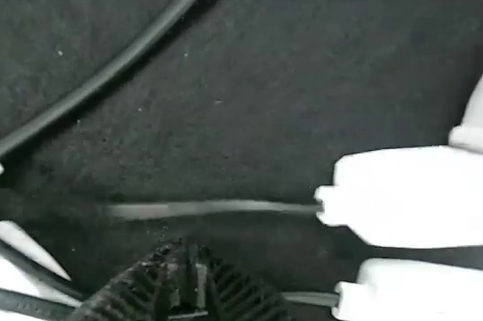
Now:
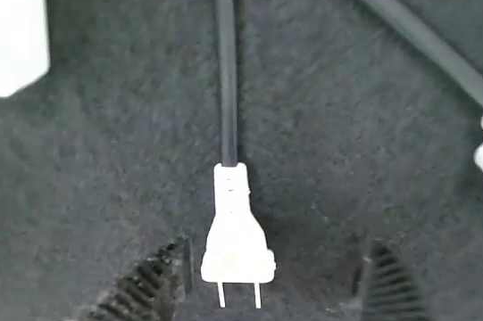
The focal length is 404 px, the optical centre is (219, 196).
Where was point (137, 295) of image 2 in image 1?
on the gripper
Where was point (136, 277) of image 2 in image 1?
on the gripper
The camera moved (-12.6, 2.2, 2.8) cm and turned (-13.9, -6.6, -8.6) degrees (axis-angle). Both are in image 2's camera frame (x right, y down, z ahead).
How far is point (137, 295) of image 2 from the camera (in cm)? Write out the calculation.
Match in image 1: it moves with the camera, so can't triangulate
Depth: about 10.1 cm
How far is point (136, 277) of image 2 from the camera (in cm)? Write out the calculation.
Match in image 1: it moves with the camera, so can't triangulate
Depth: about 10.7 cm
